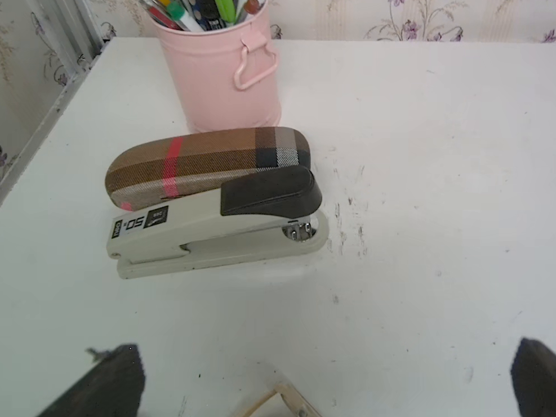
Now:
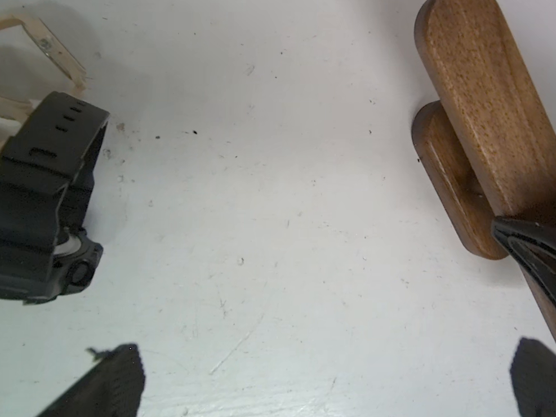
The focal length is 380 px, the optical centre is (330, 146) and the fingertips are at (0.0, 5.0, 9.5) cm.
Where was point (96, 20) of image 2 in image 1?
[327, 365]
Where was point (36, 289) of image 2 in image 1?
out of view
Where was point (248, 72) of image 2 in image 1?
[469, 376]
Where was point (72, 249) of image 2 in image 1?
out of view
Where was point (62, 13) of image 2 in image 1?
[302, 367]
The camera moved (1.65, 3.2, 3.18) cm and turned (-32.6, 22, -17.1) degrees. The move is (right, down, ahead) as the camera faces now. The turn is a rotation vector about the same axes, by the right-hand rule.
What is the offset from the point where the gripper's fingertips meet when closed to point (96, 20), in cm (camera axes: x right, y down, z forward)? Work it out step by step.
In image 1: (327, 365)
Lens distortion: small, but non-square pixels can throw off triangulation
Depth ≈ 20.8 cm
Right of the camera ≈ -12.8 cm
Down from the camera ≈ -6.5 cm
Offset = (right, down, depth) − fingertips = (-12.8, -6.5, 20.8) − (0.0, 5.0, 9.5) = (-12.8, -11.5, 11.3) cm
Is that point where the fingertips would close? no
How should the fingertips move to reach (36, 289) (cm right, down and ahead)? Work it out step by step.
In image 1: out of view, so can't triangulate
Depth ≈ 14.1 cm
Right of the camera ≈ -10.9 cm
Down from the camera ≈ 5.0 cm
Offset = (right, down, depth) − fingertips = (-10.9, 5.0, 14.1) − (0.0, 5.0, 9.5) = (-10.9, 0.0, 4.6) cm
Is that point where the fingertips would close? no
